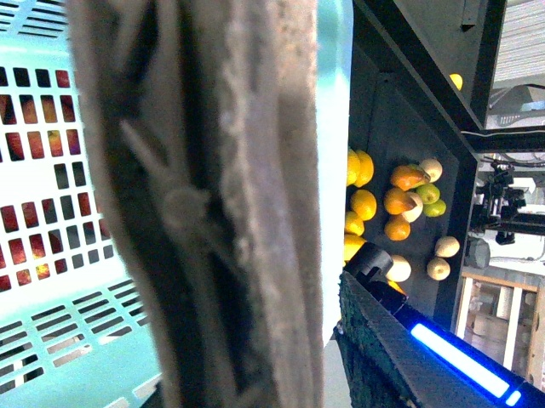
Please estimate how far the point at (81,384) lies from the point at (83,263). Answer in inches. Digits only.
5.0

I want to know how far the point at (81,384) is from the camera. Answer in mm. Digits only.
204

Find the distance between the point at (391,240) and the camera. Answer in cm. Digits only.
100.9

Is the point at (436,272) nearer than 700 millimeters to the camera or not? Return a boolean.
False

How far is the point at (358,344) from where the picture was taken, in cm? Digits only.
8.3

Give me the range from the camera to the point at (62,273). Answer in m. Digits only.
0.292

